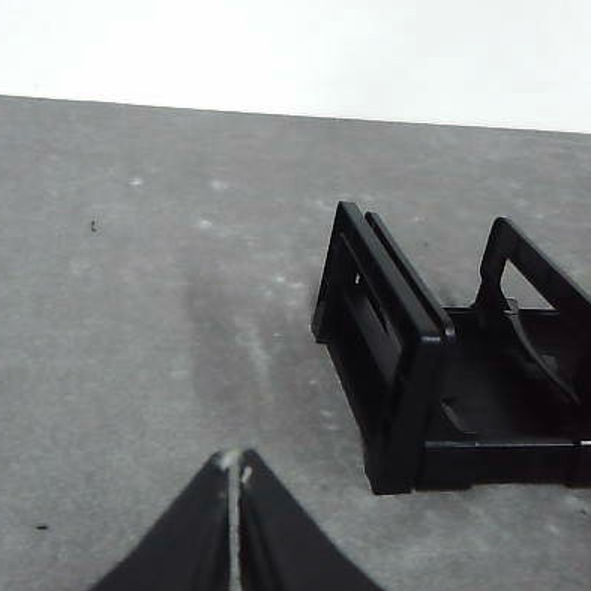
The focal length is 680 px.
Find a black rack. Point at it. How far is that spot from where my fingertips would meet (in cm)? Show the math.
Where the fingertips would meet: pixel (240, 473), depth ≈ 12.3 cm
Black rack: pixel (578, 392), depth ≈ 29.0 cm
Ahead = object depth - fingertip depth = 29.0 - 12.3 = 16.7 cm
Right of the fingertips ≈ 14.4 cm
Down from the fingertips ≈ 0.5 cm
Straight-line distance = sqrt(ahead^2 + right^2 + down^2) = sqrt(16.7^2 + 14.4^2 + 0.5^2) = 22.1 cm
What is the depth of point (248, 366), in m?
0.347
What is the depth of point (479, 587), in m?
0.249
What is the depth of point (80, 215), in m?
0.473
